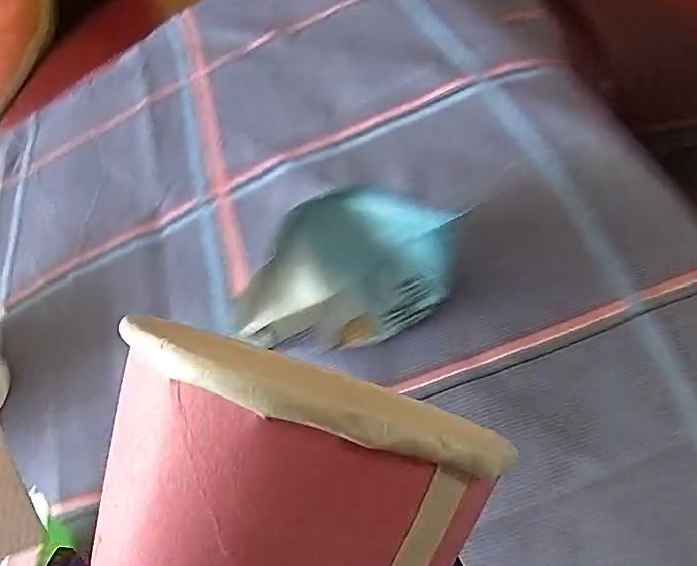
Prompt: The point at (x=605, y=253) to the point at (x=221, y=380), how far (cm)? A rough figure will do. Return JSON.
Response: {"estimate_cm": 22}

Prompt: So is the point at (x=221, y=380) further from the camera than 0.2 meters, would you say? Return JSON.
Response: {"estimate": false}

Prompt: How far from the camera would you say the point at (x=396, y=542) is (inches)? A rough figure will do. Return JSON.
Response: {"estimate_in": 3}

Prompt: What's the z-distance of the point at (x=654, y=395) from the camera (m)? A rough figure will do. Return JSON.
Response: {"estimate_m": 0.21}

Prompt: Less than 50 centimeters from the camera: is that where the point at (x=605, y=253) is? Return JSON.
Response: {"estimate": true}

